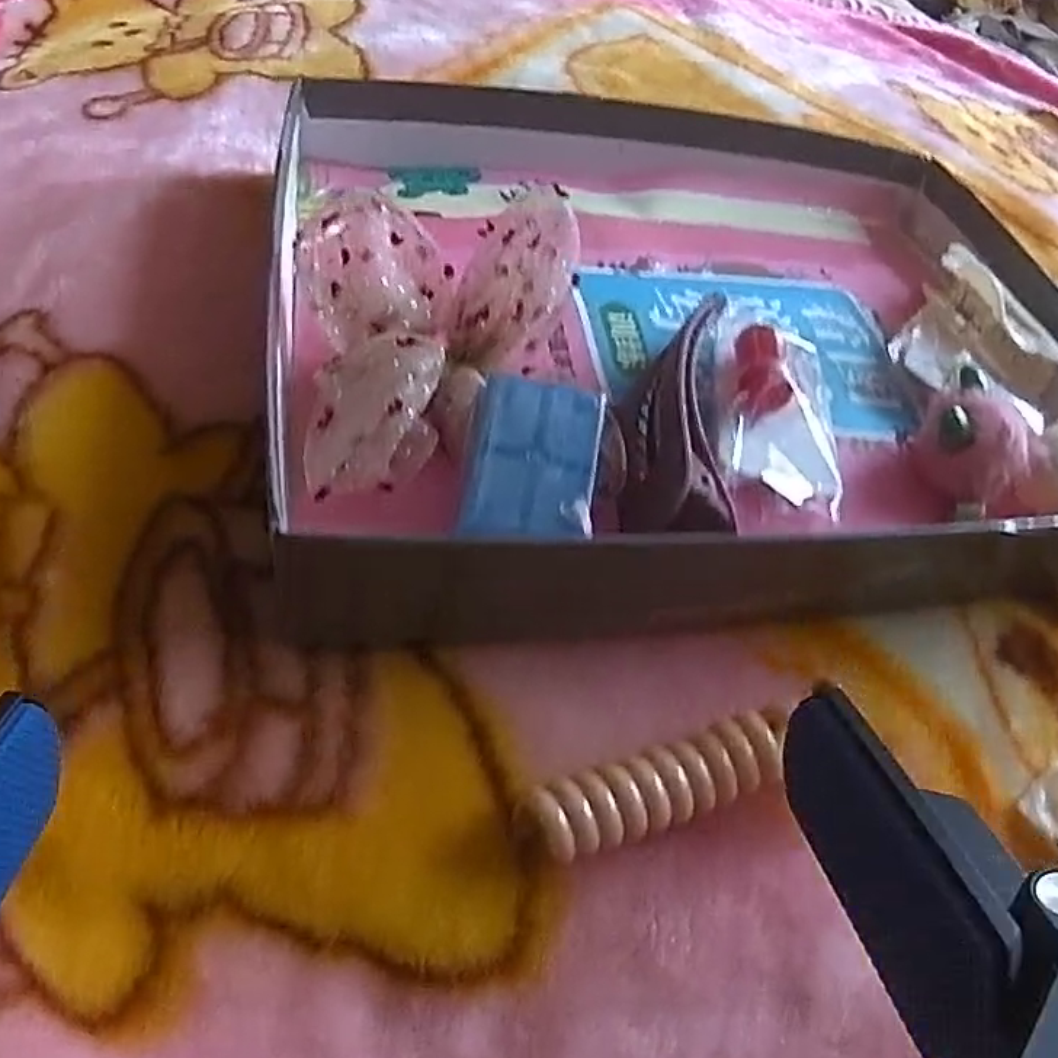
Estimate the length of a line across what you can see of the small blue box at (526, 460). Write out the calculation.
True size ≈ 3.1 cm
Opposite edges: (464, 453), (598, 470)
Size in pixels = √((598 - 464)² + (470 - 453)²) = 135 px
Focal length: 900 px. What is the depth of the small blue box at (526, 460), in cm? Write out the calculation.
Depth = focal length × true size / size in pixels = 900 × 3.1 / 135 = 20.7 cm
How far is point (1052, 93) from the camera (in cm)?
58.6
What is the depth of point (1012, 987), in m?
0.053
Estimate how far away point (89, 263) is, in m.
0.284
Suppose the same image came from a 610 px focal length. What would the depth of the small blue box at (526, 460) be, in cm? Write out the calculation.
Depth = focal length × true size / size in pixels = 610 × 3.1 / 135 = 14.0 cm
